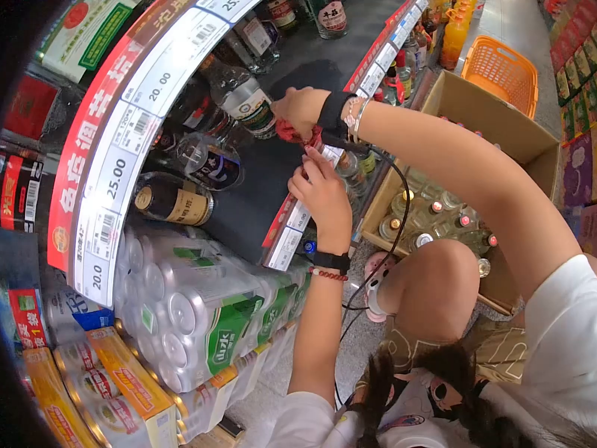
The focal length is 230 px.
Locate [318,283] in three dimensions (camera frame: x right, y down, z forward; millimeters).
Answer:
(29, 91, 345)

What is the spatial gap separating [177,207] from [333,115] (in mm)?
303

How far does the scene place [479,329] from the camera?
0.397 metres

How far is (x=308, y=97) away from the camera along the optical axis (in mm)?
255

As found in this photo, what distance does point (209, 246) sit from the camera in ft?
1.359

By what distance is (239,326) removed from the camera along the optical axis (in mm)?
328

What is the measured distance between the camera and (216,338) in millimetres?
274

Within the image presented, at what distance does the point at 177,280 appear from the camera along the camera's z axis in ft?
0.851

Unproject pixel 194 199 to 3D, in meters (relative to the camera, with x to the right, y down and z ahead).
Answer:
(-0.199, -0.046, 0.402)

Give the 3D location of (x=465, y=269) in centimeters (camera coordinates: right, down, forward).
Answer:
(24.2, 6.7, 26.4)

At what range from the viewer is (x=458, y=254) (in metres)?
0.275

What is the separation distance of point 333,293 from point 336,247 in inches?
2.80

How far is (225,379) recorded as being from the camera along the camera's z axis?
1.155ft

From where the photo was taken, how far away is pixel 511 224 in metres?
0.126
